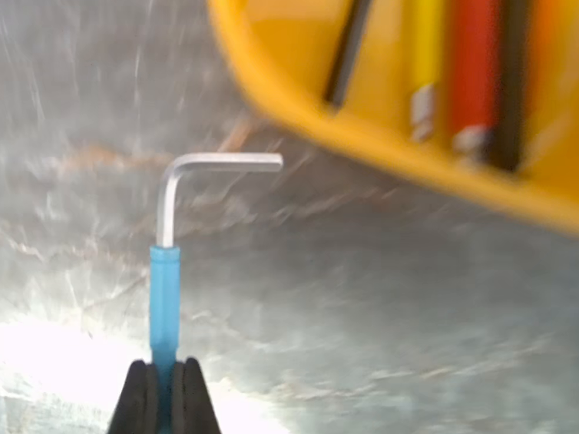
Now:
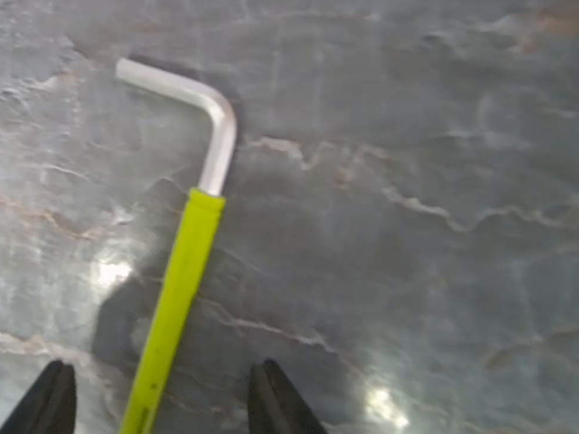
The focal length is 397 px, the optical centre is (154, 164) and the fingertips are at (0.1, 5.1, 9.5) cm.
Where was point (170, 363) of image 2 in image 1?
out of view
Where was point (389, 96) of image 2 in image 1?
[10, 196]
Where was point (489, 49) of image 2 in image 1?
[49, 174]
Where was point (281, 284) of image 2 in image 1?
out of view
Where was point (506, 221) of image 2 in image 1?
[62, 255]
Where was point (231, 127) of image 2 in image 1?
out of view
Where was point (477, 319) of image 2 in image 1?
[53, 303]
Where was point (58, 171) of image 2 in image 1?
out of view
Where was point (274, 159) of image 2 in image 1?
out of view
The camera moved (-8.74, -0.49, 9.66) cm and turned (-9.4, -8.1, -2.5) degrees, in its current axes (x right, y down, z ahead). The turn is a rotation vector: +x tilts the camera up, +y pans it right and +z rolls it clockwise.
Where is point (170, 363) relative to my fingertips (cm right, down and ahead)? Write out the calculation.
Match in image 1: out of view, so can't triangulate
Depth ≈ 9.7 cm
Right of the camera ≈ 0.4 cm
Down from the camera ≈ 4.5 cm
Offset = (right, down, depth) − fingertips = (0.4, 4.5, 9.7) − (0.1, 5.1, 9.5) = (0.3, -0.6, 0.2) cm
Between the fingers? yes
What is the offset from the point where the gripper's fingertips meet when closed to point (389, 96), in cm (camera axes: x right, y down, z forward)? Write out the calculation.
Match in image 1: (10, 196)
Lens distortion: small
With the camera's turn undone = (10, 196) rotated by (9.4, 8.1, 2.5) degrees = (71, 126)
Parallax in x = 71 − 389 = -318 px
Pixels from centre = 71 − 154 = -83 px
Depth = (focal length × move right − pixels from centre × move ahead) ÷ parallax = (397 × (-8.74) − (-83) × 9.66) ÷ (-318) = (-3469.78 − (-801.78)) ÷ (-318) = -2668 ÷ (-318) = 8.4 cm
Right of the camera = (x − centre x) × depth ÷ focal length = (389 − 154) × 8.4 ÷ 397 = 5.0 cm
Down from the camera = (y − centre y) × depth ÷ focal length = (96 − 164) × 8.4 ÷ 397 = -1.4 cm
Offset = (right, down, depth) − fingertips = (5.0, -1.4, 8.4) − (0.1, 5.1, 9.5) = (4.9, -6.5, -1.1) cm
Between the fingers? no
